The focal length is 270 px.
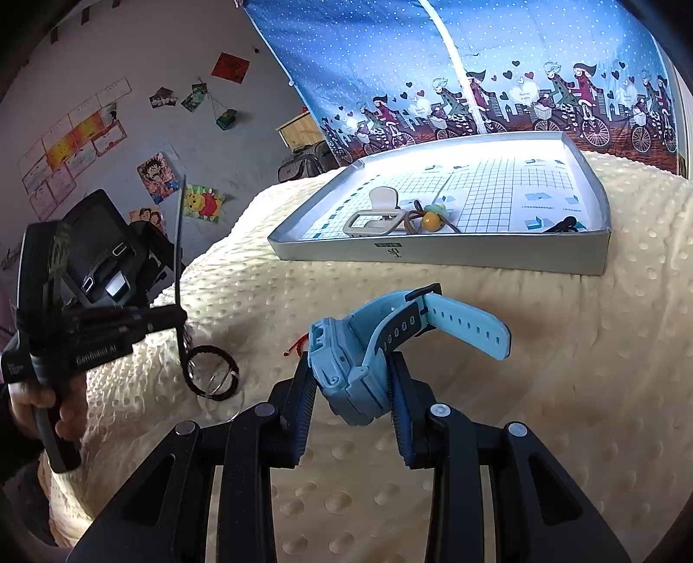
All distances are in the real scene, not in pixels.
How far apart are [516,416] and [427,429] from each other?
63mm

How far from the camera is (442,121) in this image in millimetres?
742

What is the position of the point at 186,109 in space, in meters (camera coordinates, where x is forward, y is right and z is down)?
(1.541, -1.369, -1.552)

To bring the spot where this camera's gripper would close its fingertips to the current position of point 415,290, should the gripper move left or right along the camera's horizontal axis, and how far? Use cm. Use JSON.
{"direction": "right", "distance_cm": 3.3}

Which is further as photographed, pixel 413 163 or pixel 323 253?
pixel 413 163

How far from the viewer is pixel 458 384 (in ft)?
0.416

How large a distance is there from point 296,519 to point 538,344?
0.156 m

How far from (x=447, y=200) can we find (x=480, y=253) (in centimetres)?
12.0

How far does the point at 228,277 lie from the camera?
12.91 inches

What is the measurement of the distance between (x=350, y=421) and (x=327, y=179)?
473mm

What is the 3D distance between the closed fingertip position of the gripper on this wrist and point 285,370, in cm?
7.9

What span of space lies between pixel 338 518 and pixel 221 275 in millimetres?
328

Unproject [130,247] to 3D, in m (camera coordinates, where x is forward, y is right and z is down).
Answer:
(0.964, -1.067, -0.220)

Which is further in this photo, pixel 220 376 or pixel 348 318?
pixel 220 376

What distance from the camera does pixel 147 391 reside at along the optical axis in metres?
0.200

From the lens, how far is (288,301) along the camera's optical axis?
0.243m

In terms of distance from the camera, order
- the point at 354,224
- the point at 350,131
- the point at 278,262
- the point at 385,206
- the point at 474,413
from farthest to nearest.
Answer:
1. the point at 350,131
2. the point at 278,262
3. the point at 354,224
4. the point at 385,206
5. the point at 474,413

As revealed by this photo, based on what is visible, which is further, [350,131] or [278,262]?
[350,131]

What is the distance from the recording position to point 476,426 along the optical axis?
0.236 feet

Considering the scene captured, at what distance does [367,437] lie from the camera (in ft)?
0.414

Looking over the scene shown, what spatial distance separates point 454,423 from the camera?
6.9 cm

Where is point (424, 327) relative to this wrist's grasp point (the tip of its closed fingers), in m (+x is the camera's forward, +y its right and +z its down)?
(0.001, 0.038, -0.019)

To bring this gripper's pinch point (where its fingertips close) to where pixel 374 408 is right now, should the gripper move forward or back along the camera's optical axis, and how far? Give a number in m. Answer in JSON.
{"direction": "back", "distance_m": 0.033}

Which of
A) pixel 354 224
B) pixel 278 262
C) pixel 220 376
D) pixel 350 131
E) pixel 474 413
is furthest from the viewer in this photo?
pixel 350 131

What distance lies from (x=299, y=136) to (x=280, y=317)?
1606 millimetres

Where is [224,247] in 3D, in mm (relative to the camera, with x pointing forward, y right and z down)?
(584, -297, -109)

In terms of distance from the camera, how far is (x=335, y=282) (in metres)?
0.237
